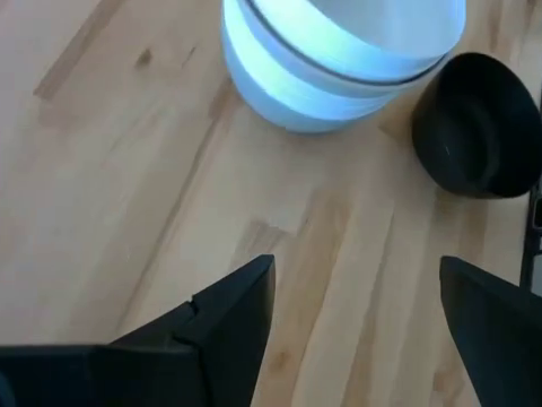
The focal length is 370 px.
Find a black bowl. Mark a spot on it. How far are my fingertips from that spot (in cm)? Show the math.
Where the fingertips would meet: pixel (358, 272), depth ≈ 11.0 cm
Black bowl: pixel (480, 124), depth ≈ 45.7 cm
Ahead = object depth - fingertip depth = 45.7 - 11.0 = 34.7 cm
Right of the fingertips ≈ 18.5 cm
Down from the fingertips ≈ -12.4 cm
Straight-line distance = √(ahead² + right² + down²) = √(34.7² + 18.5² + (-12.4)²) = 41.2 cm
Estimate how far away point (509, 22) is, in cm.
53.9
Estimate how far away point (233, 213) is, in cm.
30.8
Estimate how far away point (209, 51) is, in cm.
32.4
